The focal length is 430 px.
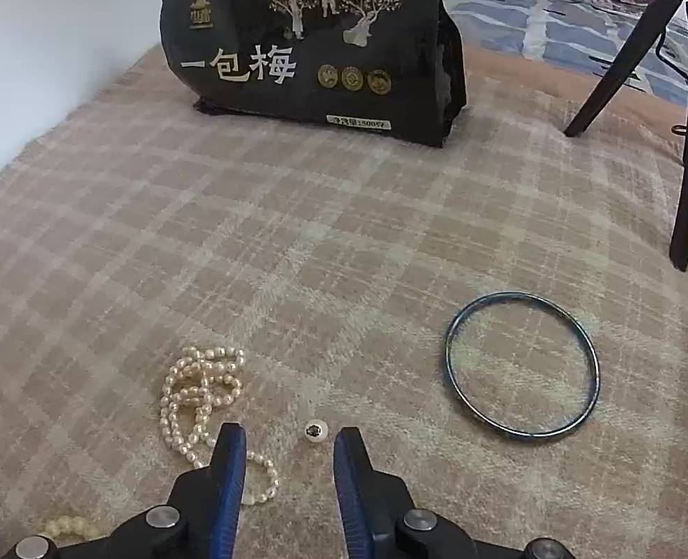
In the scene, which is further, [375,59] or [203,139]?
[203,139]

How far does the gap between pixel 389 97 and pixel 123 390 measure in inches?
8.97

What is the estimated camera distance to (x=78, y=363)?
0.182 meters

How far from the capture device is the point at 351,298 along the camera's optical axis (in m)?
0.194

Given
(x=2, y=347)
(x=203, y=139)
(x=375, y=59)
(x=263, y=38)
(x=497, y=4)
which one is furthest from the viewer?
(x=497, y=4)

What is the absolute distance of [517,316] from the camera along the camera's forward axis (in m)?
0.180

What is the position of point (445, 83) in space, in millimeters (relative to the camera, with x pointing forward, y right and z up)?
(256, 69, 127)

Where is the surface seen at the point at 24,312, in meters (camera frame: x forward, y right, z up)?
(0.209, -0.192, -0.016)

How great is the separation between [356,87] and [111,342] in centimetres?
21.4

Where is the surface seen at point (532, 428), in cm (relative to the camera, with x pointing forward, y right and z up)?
(14.6, 7.3, -5.4)

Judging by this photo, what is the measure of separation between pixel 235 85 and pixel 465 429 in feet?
0.957

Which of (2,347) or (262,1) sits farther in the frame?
(262,1)

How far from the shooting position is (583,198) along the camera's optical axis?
232mm

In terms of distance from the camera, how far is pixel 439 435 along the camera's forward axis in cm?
14.8

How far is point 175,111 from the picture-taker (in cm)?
35.8

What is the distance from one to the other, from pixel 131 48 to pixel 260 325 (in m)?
0.499

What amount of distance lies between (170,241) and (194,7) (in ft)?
0.667

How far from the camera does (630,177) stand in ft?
0.810

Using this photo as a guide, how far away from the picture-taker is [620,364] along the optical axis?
0.522ft

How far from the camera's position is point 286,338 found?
7.20 inches

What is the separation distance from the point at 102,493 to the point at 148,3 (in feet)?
1.954

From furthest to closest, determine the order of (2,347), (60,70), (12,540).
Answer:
(60,70), (2,347), (12,540)
